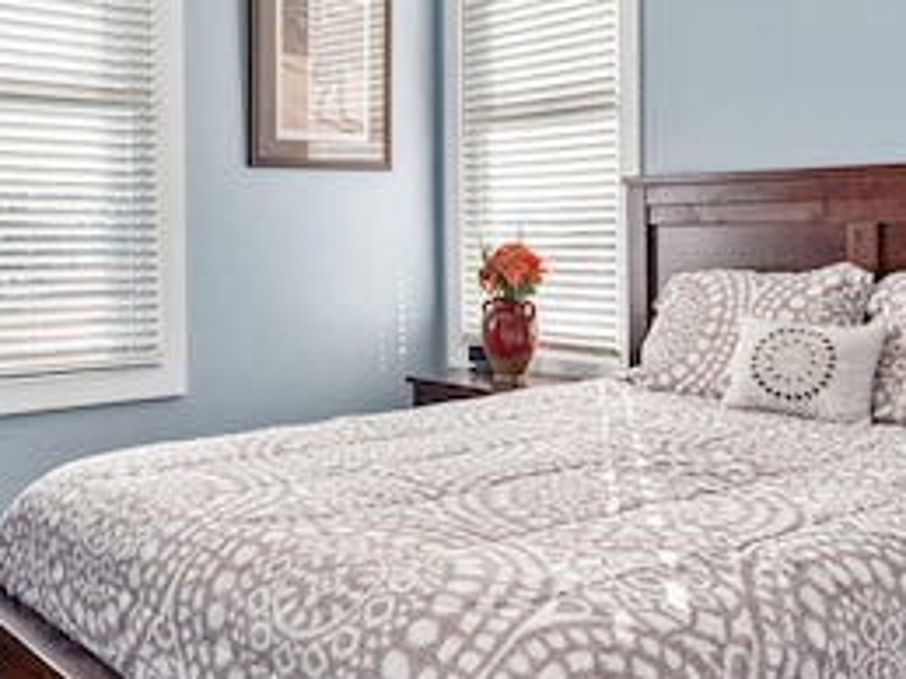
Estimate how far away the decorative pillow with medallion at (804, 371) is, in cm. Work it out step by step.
Edge pixels: (728, 371), (877, 371)
Physical span ≈ 34.0 cm
Span in pixels = 877 − 728 = 149 px
Focal length ≈ 1130 px
Distance = focal length × physical span / span in pixels = 1130 × 34.0 / 149 = 257.9 cm
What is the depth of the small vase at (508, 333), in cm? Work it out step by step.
Edge pixels: (508, 297), (508, 381)
Physical span ≈ 28.0 cm
Span in pixels = 381 − 297 = 84 px
Distance = focal length × physical span / span in pixels = 1130 × 28.0 / 84 = 376.7 cm
